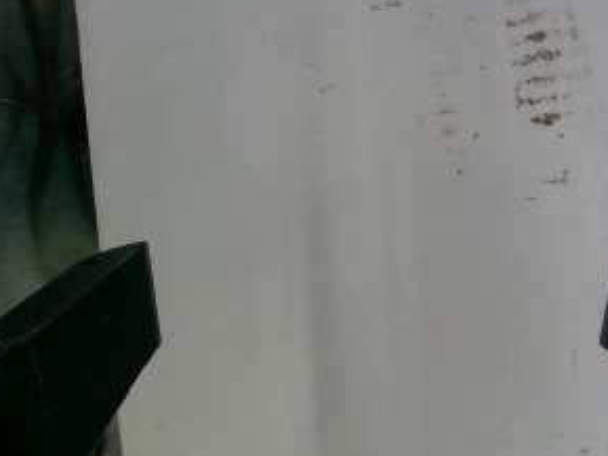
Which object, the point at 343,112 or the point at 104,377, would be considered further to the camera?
the point at 343,112

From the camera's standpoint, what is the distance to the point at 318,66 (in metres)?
0.24

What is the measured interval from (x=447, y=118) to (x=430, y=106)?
0.01 metres

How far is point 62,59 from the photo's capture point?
0.40m

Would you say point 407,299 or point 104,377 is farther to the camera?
point 407,299

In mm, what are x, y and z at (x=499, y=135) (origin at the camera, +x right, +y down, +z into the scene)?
(104, -49, 235)

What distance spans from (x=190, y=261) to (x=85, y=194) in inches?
6.87

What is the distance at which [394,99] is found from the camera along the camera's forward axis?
236mm

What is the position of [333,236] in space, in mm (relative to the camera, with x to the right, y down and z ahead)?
(15, 4, 234)

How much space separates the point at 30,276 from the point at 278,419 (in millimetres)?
202

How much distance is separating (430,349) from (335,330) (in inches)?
1.96

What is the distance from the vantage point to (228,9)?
0.782ft

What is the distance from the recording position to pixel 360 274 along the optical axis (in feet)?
0.76

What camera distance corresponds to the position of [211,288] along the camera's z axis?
0.766 ft

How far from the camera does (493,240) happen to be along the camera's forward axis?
0.764 feet

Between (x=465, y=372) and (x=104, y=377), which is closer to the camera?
(x=104, y=377)

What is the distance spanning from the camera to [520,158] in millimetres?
234

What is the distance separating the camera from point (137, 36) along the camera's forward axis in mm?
238

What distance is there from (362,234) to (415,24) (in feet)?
0.38

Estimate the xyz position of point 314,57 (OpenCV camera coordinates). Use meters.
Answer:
(0.006, -0.088, 0.237)

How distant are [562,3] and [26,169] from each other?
37.5 cm
